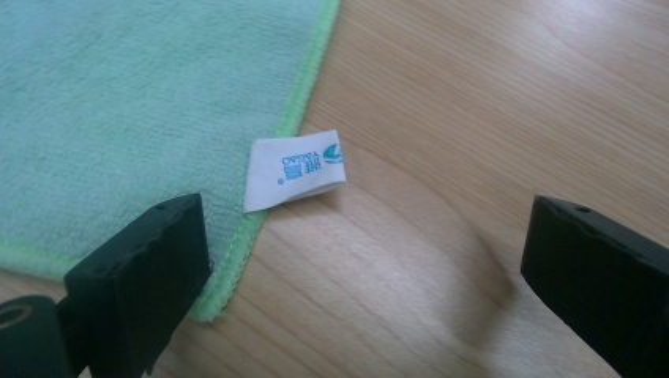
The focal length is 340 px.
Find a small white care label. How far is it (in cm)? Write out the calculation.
Pixel: (295, 164)
Edges: (249, 176), (343, 164)
Span in pixels = √((343 − 249)² + (176 − 164)²) = 95 px
Real span ≈ 3.0 cm
Distance from the camera = focal length × real span ÷ span in pixels = 340 × 3.0 ÷ 95 = 10.7 cm
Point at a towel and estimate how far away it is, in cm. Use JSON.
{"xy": [147, 82], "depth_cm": 12.3}
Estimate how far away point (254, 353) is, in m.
0.091
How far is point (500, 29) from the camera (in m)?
0.146
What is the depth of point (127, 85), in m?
0.122
